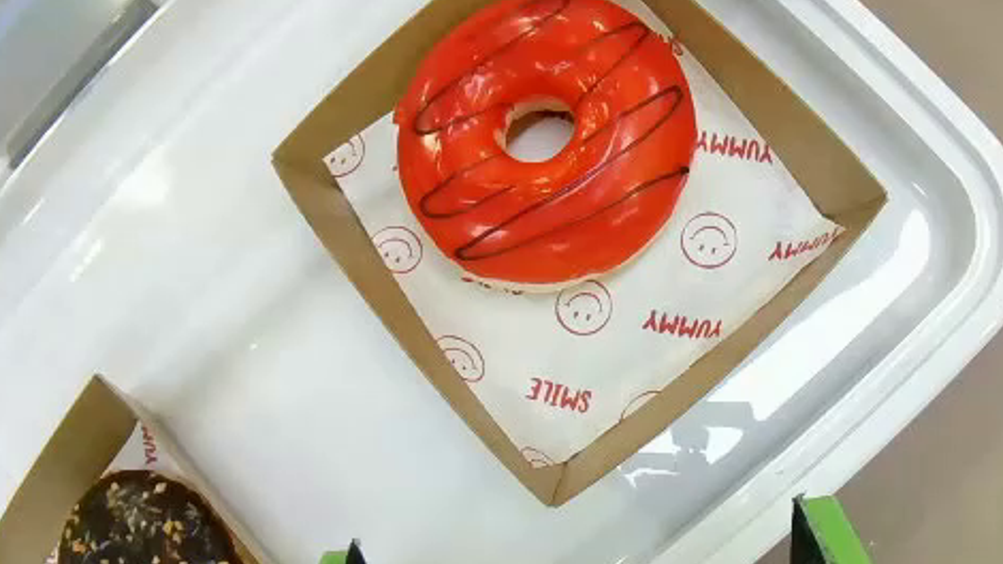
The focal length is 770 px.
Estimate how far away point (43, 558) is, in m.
0.263
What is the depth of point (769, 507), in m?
0.206
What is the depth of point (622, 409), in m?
0.232
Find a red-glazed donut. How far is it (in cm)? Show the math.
Position in the image: (564, 218)
Edges: (400, 147), (693, 128)
Size in pixels = sqrt((693 - 400)^2 + (147 - 128)^2) = 294 px
True size ≈ 8.7 cm
Depth = focal length * true size / size in pixels = 770 * 8.7 / 294 = 22.8 cm
